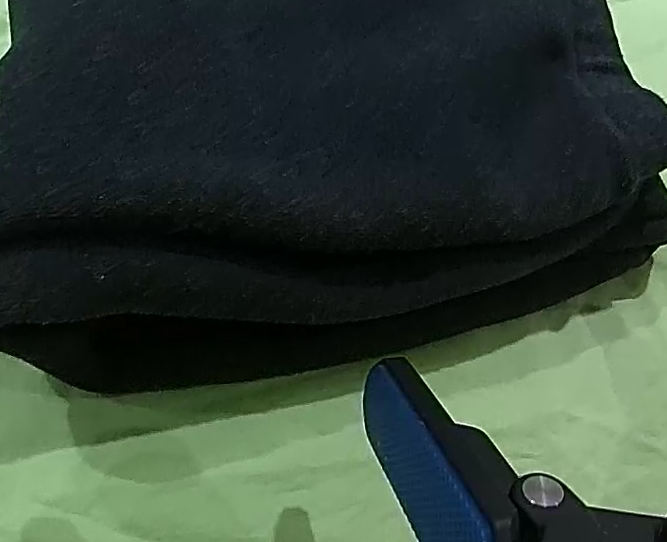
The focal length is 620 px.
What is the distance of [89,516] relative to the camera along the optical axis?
13.6cm

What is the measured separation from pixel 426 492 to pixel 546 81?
155mm

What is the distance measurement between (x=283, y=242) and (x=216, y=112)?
39mm

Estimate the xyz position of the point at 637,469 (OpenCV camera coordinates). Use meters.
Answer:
(0.109, 0.069, 0.188)

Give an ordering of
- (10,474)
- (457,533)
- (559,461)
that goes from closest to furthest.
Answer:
(457,533)
(10,474)
(559,461)

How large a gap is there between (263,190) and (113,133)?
39 mm

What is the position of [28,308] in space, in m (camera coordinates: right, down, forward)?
(-0.065, 0.009, 0.121)

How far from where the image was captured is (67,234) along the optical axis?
12.7 cm

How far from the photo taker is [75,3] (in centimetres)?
16.1

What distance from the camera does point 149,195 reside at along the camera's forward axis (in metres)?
0.13

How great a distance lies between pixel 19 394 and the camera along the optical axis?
0.15 metres

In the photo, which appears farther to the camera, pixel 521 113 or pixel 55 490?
pixel 521 113

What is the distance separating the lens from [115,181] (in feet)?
0.43

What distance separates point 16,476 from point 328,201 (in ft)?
0.34

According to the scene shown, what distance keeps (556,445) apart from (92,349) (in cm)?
14.6

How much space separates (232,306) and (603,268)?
0.509 feet

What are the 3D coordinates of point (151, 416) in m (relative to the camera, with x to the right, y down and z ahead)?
(-0.047, 0.040, 0.158)

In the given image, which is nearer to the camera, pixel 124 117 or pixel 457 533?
pixel 457 533

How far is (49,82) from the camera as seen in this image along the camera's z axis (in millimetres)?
144

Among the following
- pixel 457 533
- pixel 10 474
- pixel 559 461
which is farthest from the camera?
pixel 559 461

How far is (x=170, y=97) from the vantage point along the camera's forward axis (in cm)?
15.1

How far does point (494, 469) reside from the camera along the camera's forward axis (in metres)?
0.09

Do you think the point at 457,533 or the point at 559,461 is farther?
the point at 559,461
